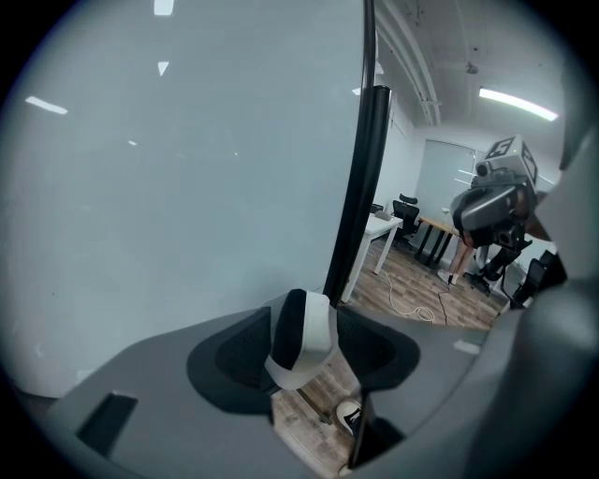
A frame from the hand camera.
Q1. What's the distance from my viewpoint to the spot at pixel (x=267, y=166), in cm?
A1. 7.4

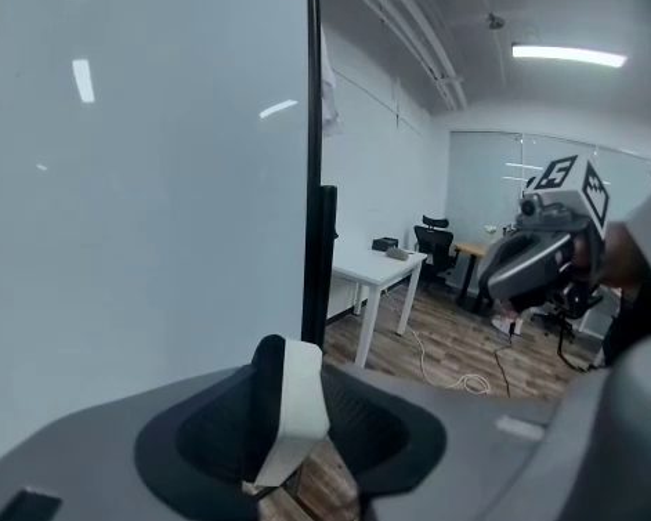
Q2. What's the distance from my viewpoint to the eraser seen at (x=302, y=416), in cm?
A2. 9.2

